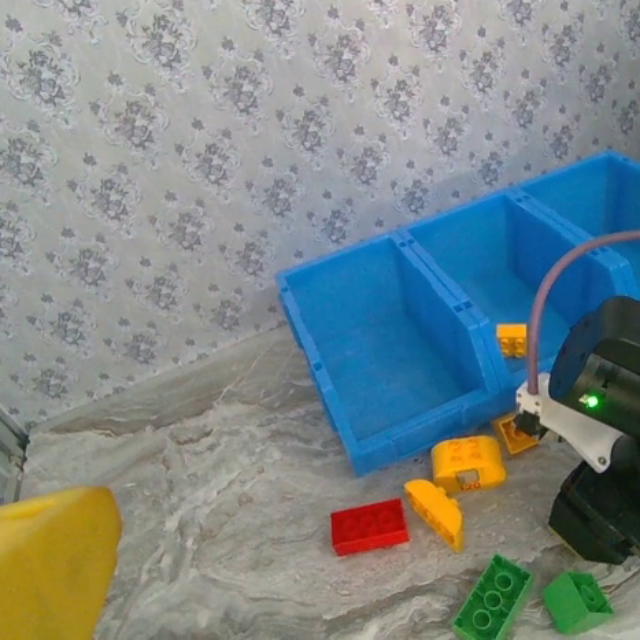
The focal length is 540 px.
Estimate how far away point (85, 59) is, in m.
0.507
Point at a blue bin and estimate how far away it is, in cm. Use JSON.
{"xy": [402, 372], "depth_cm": 61.0}
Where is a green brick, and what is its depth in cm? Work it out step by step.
Pixel: (496, 599)
Edges: (472, 591), (514, 616)
Apparent span = √((514 − 472)² + (616 − 591)²) = 49 px
True span ≈ 3.5 cm
Distance = focal length × true span / apparent span = 540 × 3.5 / 49 = 38.6 cm
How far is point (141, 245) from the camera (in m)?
0.622
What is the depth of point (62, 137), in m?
0.535
